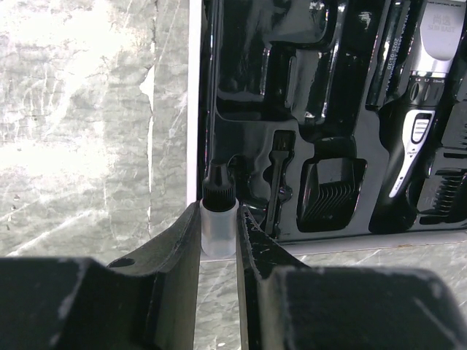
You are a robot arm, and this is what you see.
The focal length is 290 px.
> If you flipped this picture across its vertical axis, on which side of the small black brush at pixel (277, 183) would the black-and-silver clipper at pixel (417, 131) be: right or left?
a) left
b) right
a
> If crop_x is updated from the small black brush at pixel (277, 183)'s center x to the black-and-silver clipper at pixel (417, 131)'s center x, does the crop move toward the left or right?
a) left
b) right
b
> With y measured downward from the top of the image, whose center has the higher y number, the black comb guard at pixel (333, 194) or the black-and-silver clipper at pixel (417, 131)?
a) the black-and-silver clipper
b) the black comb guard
b
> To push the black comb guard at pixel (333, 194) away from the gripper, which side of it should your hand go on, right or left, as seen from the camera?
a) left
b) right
a
